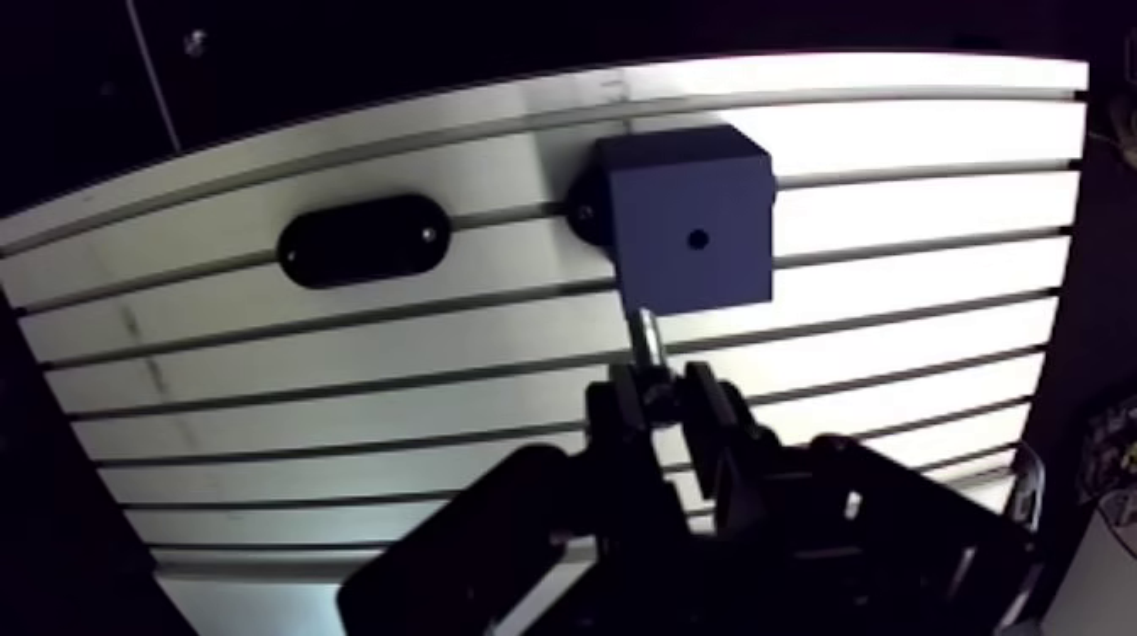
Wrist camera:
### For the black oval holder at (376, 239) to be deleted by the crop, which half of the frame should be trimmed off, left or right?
left

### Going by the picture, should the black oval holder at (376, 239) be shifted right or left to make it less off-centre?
right

